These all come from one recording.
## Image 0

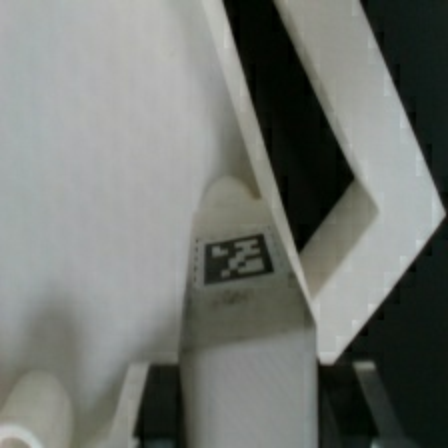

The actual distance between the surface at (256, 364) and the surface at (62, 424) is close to 14 cm.
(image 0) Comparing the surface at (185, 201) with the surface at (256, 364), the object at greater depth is the surface at (185, 201).
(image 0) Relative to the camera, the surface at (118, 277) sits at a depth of 14 cm.
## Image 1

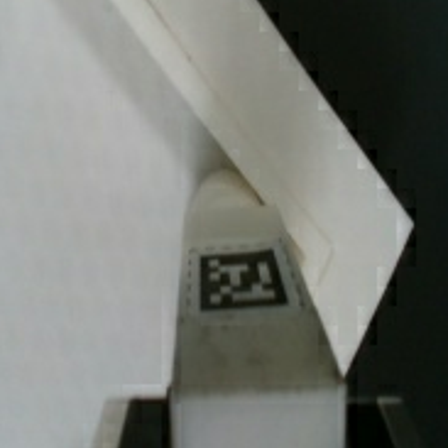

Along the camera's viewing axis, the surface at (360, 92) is 16 cm out.
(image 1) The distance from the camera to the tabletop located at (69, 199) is 15 cm.
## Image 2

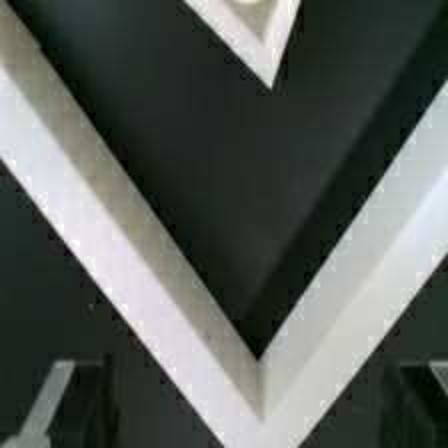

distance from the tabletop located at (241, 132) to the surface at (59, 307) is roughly 12 cm
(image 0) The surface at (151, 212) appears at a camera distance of 13 cm.
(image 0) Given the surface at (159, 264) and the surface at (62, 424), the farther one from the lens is the surface at (62, 424).
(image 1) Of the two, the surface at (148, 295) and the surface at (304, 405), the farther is the surface at (148, 295).
